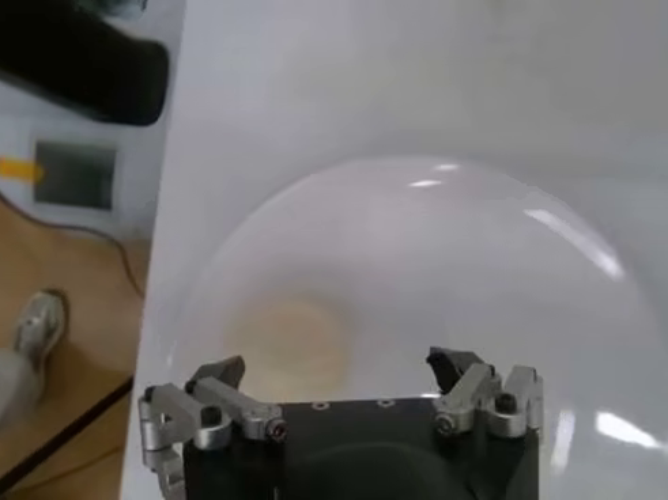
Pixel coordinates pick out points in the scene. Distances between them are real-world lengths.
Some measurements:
Pixel x=75, y=466 and pixel x=525, y=230 are one hundred thirteen centimetres apart.
The depth at pixel x=580, y=463 is twenty-nine centimetres.
Pixel x=525, y=230 appears at a camera distance of thirty centimetres.
In this image, the depth of pixel x=610, y=257 is roughly thirty centimetres.
From the lens, pixel x=75, y=466 is about ninety-nine centimetres away.
